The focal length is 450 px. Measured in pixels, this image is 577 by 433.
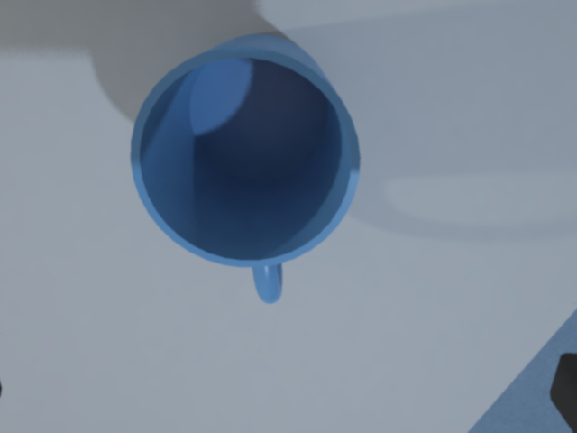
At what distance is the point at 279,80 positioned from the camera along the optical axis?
8.53 inches

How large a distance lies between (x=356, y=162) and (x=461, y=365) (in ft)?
0.691

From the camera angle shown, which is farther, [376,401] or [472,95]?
[376,401]

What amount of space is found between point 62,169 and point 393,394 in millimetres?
252

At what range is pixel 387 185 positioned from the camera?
244mm

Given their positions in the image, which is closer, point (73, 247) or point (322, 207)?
point (322, 207)

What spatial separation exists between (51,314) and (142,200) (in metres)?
0.174

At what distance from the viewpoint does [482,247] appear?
260 mm

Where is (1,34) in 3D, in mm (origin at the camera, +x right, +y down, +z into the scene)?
(-137, -87, 210)

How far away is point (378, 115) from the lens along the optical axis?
0.228m

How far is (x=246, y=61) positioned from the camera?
0.698ft

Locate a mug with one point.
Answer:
(246, 156)

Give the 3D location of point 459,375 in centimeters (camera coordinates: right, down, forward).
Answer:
(11.3, 10.6, 30.0)

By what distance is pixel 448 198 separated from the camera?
247 millimetres

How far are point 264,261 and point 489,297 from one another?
6.93 inches

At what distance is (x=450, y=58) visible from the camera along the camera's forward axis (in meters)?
0.217

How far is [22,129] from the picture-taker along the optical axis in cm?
22.9

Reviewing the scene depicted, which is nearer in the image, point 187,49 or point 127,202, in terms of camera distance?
point 187,49
